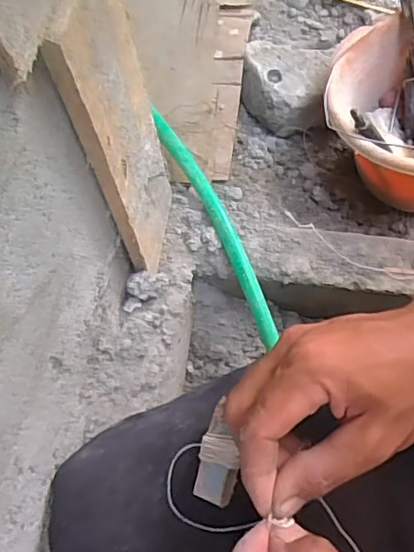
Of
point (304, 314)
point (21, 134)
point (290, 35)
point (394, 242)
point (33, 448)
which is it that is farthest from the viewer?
point (290, 35)

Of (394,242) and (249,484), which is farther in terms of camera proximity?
(394,242)

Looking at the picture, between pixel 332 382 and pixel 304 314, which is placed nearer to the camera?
pixel 332 382

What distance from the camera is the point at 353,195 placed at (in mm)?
731

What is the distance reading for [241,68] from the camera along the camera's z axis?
71.2 cm

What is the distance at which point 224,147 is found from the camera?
68.0cm

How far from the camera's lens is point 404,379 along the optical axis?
268 millimetres

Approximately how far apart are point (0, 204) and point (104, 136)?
111mm

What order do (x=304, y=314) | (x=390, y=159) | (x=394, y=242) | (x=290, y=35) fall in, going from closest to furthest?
(x=390, y=159)
(x=394, y=242)
(x=304, y=314)
(x=290, y=35)

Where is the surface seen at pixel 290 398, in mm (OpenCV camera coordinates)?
(40, 58, 269)

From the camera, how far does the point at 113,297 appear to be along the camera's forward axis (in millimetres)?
542

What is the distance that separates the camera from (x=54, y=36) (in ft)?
0.96

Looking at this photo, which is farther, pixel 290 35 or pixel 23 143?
pixel 290 35

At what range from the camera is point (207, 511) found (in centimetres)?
37.0

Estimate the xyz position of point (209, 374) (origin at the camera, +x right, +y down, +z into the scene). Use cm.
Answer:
(0.4, 11.8, 67.9)

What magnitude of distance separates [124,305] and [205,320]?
0.14 meters

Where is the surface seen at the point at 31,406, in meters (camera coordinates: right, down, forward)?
(-0.118, 0.087, 0.380)

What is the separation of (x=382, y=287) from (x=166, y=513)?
364 mm

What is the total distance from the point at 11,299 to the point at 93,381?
0.21 m

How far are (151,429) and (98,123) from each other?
0.22m

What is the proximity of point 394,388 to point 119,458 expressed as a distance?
21.6 centimetres

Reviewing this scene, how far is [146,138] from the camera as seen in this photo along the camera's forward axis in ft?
1.64

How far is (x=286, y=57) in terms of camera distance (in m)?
0.72
